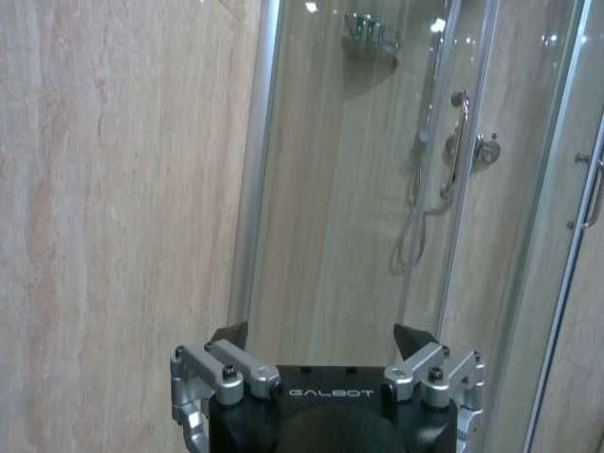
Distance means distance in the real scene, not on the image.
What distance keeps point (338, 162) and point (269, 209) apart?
17.9cm

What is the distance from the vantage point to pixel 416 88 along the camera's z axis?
2.049ft

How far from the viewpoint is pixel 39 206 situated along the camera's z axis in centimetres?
34.0

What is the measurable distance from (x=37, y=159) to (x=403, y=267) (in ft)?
1.951

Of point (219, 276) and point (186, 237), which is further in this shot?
point (219, 276)

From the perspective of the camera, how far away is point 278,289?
74.4 centimetres

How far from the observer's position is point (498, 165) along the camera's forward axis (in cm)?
67.5

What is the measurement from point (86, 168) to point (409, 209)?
547 millimetres

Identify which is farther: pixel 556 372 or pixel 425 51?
pixel 556 372

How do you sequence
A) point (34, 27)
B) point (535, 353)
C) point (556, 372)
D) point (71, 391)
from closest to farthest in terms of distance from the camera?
point (34, 27), point (71, 391), point (535, 353), point (556, 372)

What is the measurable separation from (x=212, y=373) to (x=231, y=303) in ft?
1.974

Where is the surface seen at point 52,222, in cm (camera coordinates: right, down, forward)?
(-29.5, -0.7, 35.5)

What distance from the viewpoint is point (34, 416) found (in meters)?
0.373

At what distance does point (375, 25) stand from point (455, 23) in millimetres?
167

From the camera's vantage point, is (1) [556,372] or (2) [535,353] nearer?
(2) [535,353]

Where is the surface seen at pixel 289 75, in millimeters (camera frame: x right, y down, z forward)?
(-40, -268, 706)

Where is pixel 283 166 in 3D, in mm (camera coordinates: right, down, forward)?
(-54, -112, 721)

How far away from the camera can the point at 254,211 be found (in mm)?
703

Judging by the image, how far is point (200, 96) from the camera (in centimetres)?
53.8

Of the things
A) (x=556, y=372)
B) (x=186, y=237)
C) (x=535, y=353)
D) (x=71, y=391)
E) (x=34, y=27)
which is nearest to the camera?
(x=34, y=27)

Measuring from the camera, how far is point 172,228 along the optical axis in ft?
1.727

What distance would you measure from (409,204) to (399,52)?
241mm

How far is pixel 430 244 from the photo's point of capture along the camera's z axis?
63.2 cm
